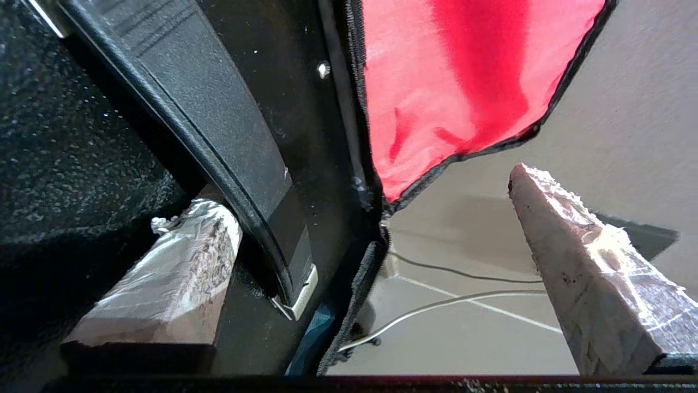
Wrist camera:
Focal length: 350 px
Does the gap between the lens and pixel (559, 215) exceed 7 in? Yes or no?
No
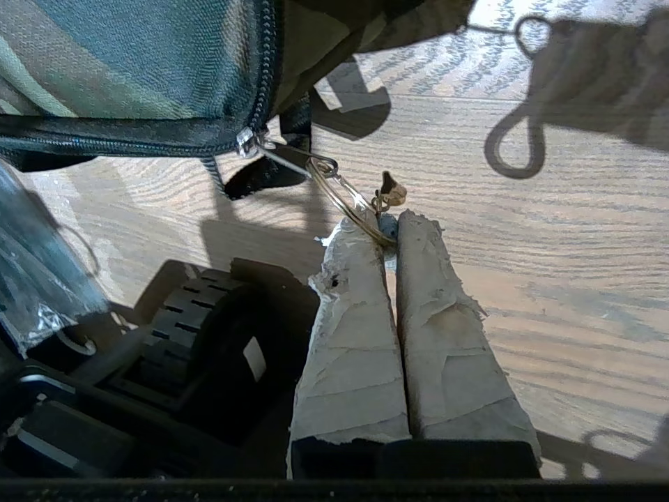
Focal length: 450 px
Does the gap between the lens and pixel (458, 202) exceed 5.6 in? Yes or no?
Yes
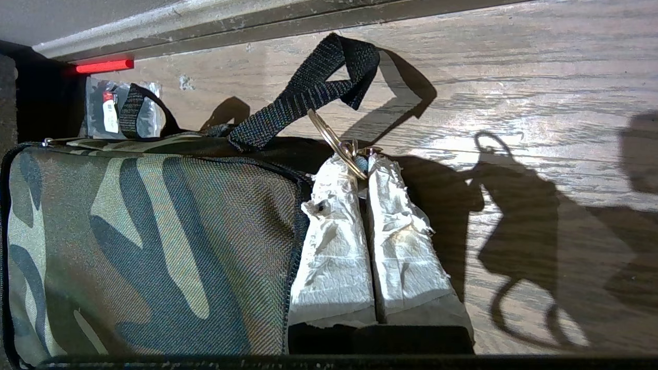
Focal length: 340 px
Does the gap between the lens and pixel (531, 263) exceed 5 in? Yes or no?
Yes
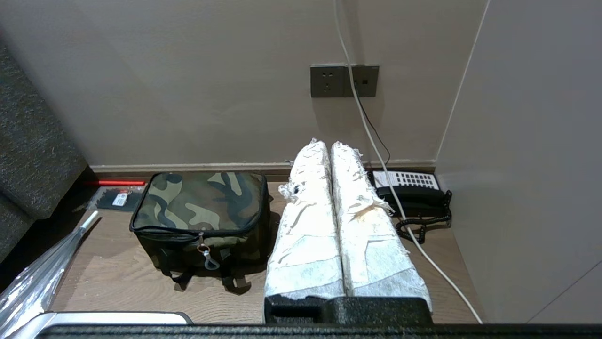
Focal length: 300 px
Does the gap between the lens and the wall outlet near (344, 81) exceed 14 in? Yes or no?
Yes
